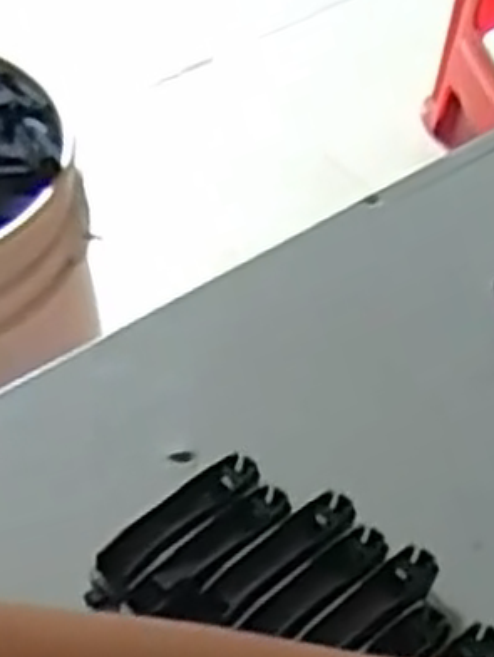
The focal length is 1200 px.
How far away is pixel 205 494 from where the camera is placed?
43.6cm

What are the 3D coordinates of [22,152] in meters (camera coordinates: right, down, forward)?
(-0.168, -0.131, 0.943)

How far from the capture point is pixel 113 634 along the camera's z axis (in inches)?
10.13

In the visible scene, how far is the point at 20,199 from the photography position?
89.5cm

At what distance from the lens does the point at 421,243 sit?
0.516 metres

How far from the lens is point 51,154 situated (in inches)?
36.96

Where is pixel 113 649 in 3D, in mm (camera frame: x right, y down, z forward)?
(-28, 68, 252)

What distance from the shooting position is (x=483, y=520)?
1.460 ft

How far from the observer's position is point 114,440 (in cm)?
49.5

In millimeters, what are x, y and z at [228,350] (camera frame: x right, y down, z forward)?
(-7, 9, 503)

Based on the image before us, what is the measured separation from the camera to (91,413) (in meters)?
0.495

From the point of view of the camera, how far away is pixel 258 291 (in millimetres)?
516
